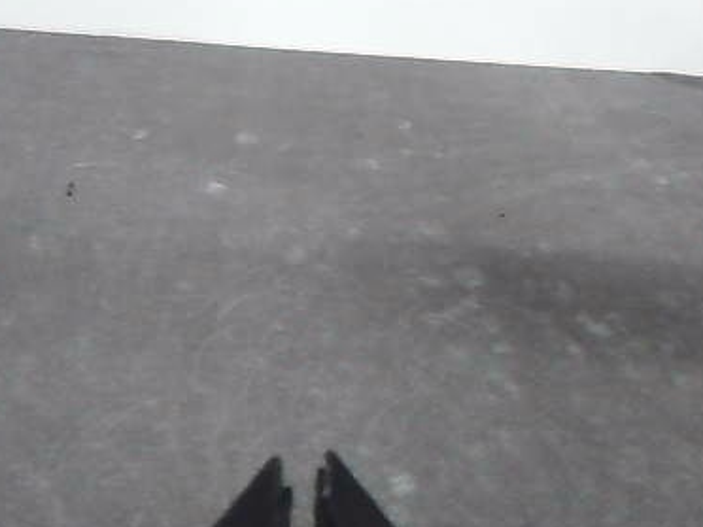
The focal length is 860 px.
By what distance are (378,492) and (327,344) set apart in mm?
86

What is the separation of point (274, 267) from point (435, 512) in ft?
0.534

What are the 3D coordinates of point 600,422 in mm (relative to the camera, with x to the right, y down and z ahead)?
(96, 62, 340)

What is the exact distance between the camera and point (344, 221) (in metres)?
0.464

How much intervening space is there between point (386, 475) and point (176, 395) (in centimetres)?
8.5

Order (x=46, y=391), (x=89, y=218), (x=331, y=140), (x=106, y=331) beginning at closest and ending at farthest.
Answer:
1. (x=46, y=391)
2. (x=106, y=331)
3. (x=89, y=218)
4. (x=331, y=140)

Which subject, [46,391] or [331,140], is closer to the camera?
[46,391]

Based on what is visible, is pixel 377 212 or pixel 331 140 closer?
pixel 377 212

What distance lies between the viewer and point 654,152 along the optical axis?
1.991 feet

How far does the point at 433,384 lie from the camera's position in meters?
0.348

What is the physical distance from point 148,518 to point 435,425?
113 millimetres

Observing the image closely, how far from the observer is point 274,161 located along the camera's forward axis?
52.3 centimetres

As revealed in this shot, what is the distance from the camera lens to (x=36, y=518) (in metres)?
0.263

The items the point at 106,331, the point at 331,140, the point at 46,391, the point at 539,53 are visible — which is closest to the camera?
the point at 46,391

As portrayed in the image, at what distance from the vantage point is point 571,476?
0.311 m

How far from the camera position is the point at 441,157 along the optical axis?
21.99 inches

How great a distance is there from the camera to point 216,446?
0.300 metres

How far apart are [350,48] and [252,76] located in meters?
0.111

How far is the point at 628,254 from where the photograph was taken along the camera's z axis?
0.468 meters

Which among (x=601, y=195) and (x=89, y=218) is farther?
(x=601, y=195)

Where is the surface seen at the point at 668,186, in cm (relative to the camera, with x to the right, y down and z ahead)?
(19.9, -4.9, 55.8)

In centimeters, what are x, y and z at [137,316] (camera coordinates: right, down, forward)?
(-9.2, 2.3, 36.3)

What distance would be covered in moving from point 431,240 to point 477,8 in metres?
0.339
